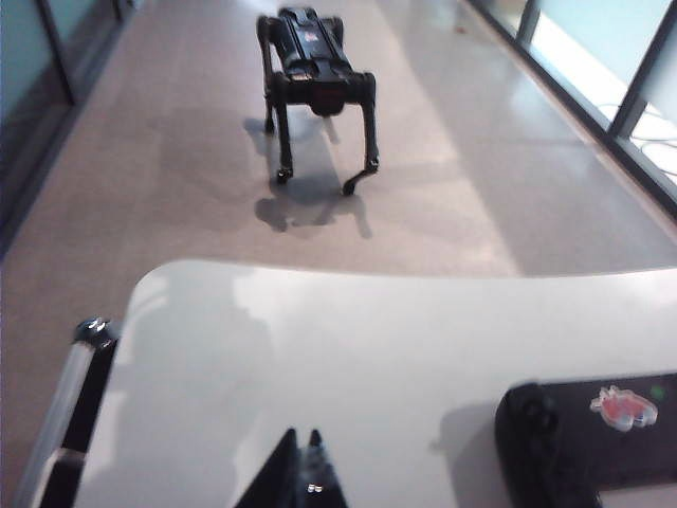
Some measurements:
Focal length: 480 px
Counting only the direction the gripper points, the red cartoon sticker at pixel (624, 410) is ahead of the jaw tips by 0.206 meters.
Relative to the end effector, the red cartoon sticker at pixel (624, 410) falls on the right.
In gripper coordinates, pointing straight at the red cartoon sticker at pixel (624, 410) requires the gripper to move down.
